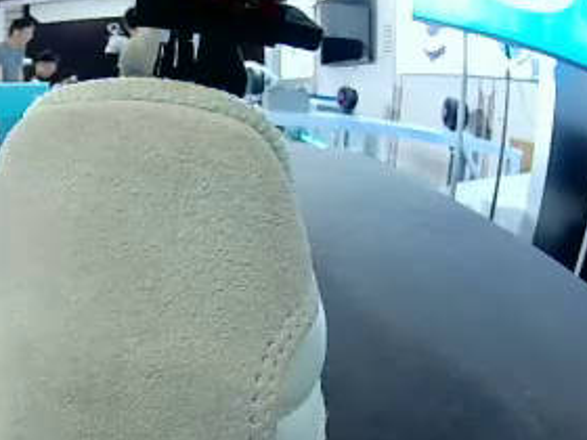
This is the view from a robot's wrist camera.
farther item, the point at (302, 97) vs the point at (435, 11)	point at (302, 97)
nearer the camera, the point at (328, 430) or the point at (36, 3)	point at (328, 430)
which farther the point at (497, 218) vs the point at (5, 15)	point at (5, 15)
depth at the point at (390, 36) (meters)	4.93
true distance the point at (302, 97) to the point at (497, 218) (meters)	1.06
